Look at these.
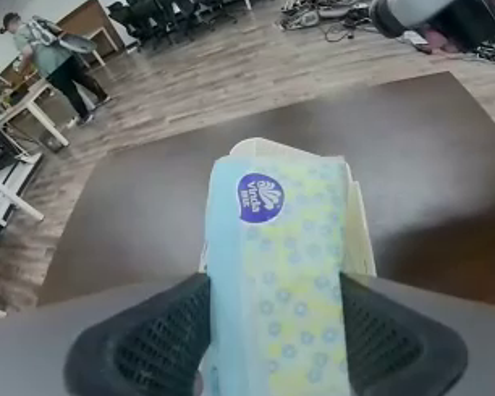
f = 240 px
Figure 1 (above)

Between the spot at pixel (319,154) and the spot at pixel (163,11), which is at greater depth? the spot at pixel (163,11)
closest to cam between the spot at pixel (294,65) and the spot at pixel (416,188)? the spot at pixel (416,188)
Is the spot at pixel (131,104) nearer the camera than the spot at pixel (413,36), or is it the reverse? the spot at pixel (413,36)
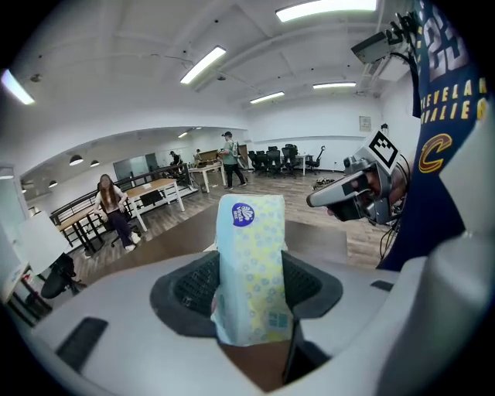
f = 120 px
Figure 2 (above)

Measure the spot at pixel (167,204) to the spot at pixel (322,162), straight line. 5.61 m
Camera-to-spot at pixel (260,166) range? 4.65 m
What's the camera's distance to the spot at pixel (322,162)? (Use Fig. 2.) 4.17 m
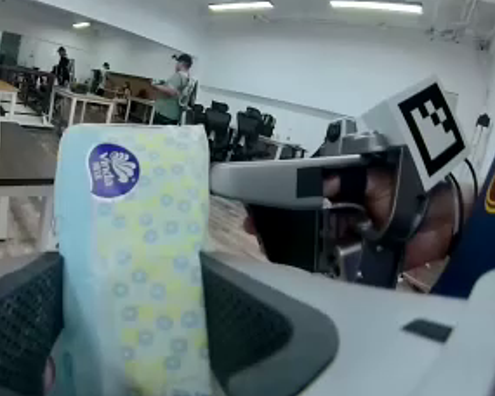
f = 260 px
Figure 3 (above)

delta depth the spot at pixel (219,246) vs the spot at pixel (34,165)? 1.57 m
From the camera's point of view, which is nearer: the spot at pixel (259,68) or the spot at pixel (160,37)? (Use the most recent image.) the spot at pixel (160,37)
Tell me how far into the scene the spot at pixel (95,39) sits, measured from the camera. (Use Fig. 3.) 4.81 m
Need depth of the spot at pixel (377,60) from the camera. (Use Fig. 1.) 1.51 m
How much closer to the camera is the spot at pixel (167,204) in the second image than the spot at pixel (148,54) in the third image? 2.36 m
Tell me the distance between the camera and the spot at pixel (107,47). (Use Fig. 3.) 5.06 m
